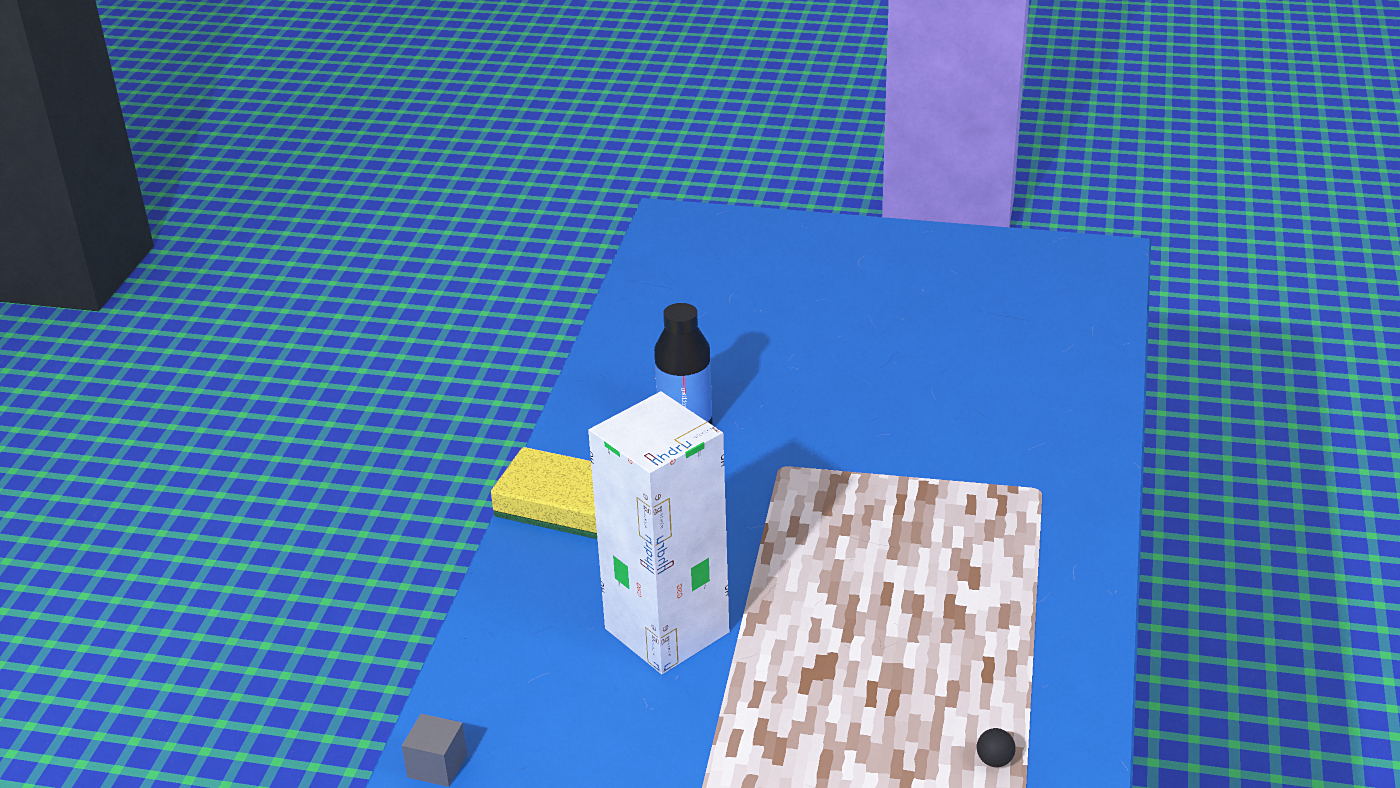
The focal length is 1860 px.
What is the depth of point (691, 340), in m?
1.633
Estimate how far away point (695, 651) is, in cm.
146.3
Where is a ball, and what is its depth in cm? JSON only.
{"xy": [996, 747], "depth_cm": 134.1}
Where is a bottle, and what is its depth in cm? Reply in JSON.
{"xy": [684, 361], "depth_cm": 163.4}
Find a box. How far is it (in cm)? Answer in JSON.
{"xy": [661, 529], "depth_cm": 136.7}
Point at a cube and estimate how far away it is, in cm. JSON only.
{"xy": [434, 750], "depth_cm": 134.6}
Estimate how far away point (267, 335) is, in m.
2.960
